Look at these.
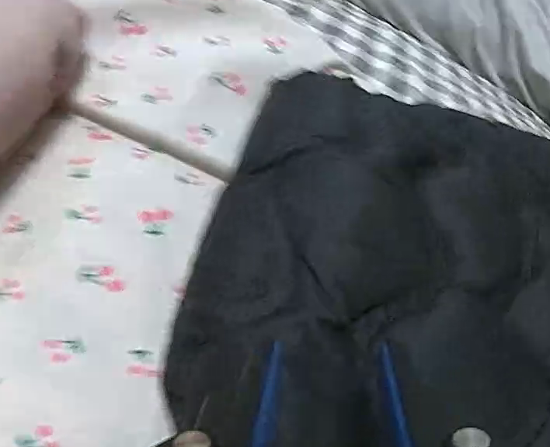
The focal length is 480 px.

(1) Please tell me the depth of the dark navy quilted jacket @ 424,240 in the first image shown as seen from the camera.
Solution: 213 mm from the camera.
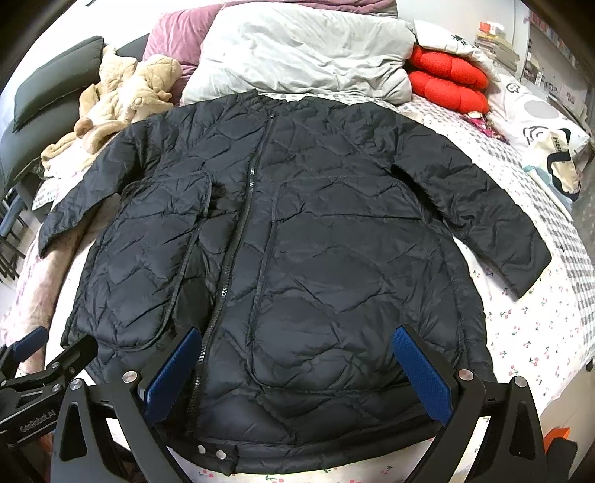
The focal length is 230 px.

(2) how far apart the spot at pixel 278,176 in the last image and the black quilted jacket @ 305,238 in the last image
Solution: My estimate is 139 mm.
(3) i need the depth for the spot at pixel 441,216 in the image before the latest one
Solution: 226 mm or so.
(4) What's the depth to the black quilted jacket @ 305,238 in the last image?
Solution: Maybe 299 mm.
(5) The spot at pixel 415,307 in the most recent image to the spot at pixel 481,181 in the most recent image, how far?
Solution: It's about 279 mm.
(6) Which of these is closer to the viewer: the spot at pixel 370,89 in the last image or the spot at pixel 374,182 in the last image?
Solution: Should be the spot at pixel 374,182 in the last image.
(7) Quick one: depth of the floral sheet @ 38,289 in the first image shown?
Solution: Around 179 mm.
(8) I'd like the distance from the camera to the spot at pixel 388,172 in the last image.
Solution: It's about 354 mm away.
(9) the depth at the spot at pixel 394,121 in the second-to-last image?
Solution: Approximately 250 mm.
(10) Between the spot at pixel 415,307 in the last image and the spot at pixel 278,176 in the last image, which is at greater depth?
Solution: The spot at pixel 278,176 in the last image sits farther back.
